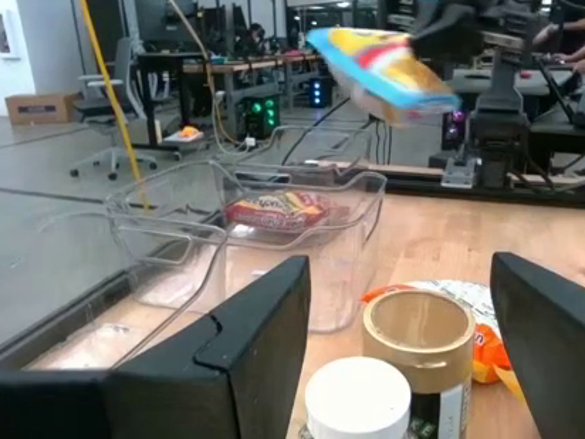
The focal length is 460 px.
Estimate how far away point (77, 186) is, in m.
3.505
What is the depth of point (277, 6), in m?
5.050
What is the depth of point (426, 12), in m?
0.487
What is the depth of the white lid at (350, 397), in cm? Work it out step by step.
Physical span ~ 4.3 cm
Edge pixels: (305, 397), (411, 397)
Span in pixels = 411 - 305 = 106 px
Depth = focal length * physical span / span in pixels = 460 * 4.3 / 106 = 18.7 cm
